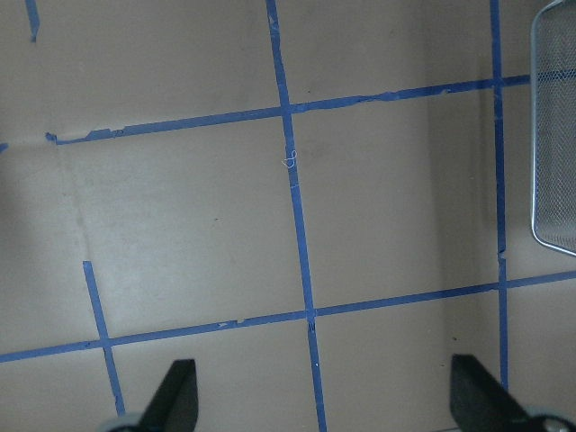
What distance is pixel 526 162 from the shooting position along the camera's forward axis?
47.9 centimetres

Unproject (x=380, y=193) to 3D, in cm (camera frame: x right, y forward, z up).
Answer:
(9.9, 47.4, 2.3)

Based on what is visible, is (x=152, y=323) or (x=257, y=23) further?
(x=152, y=323)

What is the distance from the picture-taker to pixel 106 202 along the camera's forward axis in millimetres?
459

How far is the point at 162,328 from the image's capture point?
49.1cm

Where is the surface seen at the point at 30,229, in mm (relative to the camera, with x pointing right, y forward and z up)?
(-292, 459, -17)

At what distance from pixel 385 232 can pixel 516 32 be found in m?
0.26

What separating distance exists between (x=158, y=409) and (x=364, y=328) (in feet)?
1.38

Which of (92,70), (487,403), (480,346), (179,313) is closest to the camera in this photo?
(487,403)

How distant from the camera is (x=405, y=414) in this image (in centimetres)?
53.2

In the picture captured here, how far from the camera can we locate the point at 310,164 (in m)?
0.46

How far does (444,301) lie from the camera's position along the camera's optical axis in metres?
0.51

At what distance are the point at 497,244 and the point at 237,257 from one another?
0.31 metres

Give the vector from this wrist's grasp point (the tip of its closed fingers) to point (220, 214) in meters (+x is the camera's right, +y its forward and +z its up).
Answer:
(-0.093, 0.309, 0.059)

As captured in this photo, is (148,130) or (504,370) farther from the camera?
(504,370)

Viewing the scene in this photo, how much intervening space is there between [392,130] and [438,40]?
0.349 ft

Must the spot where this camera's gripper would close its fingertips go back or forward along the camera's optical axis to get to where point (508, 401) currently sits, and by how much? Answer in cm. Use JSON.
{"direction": "back", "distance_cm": 4.6}

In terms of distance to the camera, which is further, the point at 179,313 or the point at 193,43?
the point at 179,313

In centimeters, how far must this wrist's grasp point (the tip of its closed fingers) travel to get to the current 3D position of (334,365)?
37.8

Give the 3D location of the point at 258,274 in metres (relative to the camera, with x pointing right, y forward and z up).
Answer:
(-0.040, 0.485, -0.072)

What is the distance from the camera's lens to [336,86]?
449mm

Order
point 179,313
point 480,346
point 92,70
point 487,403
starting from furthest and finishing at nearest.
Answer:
point 480,346
point 179,313
point 92,70
point 487,403

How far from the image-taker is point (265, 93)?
1.464 ft

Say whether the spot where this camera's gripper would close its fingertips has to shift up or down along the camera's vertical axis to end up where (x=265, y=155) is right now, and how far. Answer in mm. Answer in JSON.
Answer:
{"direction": "up", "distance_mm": 124}

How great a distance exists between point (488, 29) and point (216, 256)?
1.280 ft

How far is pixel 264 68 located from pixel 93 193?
23.0cm

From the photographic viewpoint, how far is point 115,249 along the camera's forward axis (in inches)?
18.48
